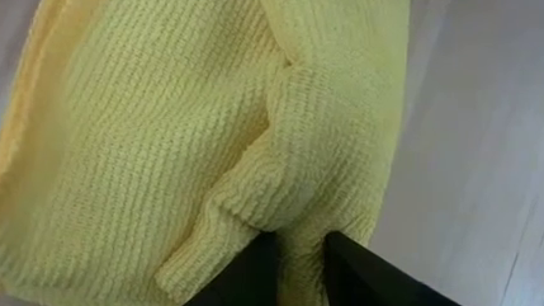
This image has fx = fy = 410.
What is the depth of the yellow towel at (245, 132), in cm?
10.0
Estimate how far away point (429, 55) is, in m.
0.13
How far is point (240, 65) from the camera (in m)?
0.10
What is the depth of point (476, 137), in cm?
12.7
